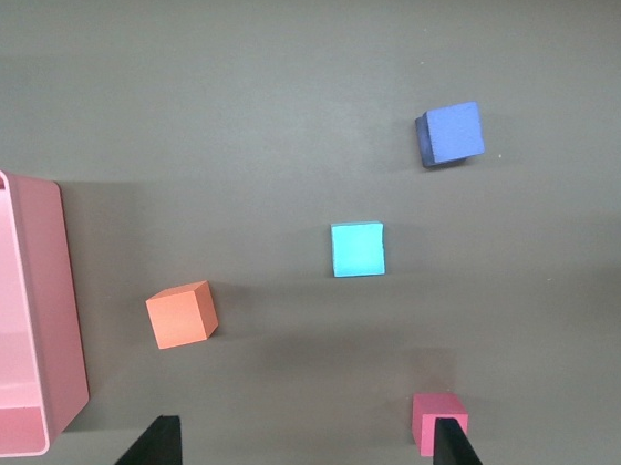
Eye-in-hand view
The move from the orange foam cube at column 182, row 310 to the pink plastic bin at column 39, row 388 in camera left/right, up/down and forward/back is 5.7 inches to the left, 3.2 inches down and 1.4 inches back.
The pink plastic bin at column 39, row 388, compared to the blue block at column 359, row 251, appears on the left side in the image.
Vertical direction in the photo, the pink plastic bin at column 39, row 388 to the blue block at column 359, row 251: up.
